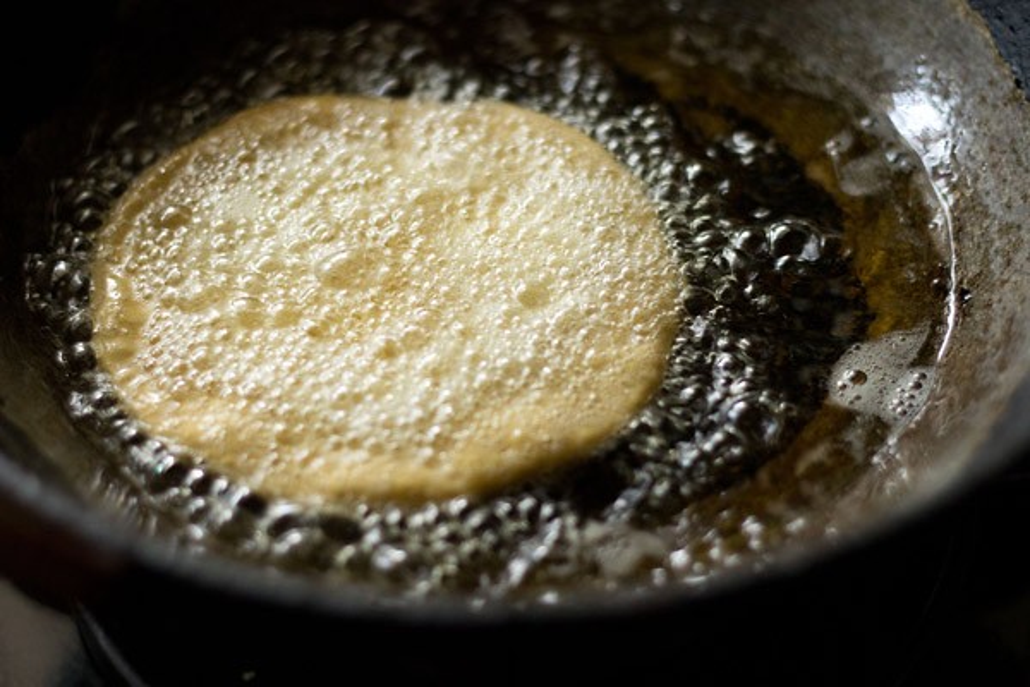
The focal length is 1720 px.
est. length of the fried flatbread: 130 millimetres
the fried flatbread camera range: 380 millimetres
